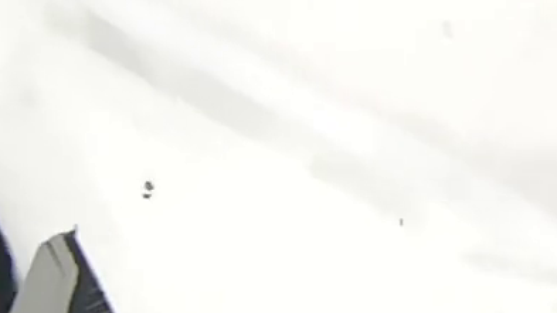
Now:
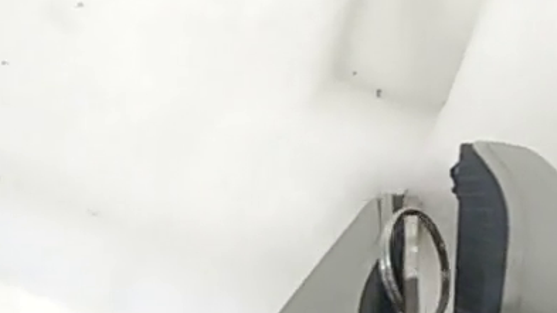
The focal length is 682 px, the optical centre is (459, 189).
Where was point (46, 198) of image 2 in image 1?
[381, 156]
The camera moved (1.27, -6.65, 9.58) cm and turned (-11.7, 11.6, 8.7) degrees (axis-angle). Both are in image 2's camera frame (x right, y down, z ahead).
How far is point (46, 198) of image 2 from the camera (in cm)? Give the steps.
Same point in image 1: (381, 156)
Lens distortion: too large to triangulate
Depth by eye ≈ 18.2 cm
